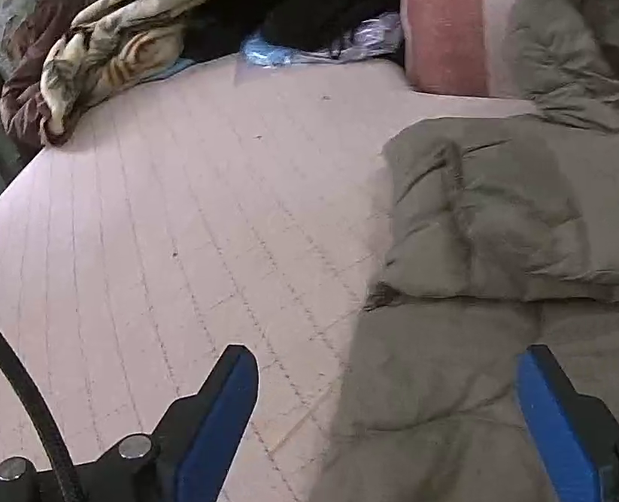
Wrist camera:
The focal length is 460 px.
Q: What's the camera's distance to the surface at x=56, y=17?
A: 666mm
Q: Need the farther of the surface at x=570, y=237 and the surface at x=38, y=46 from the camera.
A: The surface at x=38, y=46
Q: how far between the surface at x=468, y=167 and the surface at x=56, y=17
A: 788mm
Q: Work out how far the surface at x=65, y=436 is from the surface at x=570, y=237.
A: 332mm
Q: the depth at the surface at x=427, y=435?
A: 192mm
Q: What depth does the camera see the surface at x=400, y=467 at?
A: 181mm
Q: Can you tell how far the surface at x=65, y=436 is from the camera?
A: 260mm
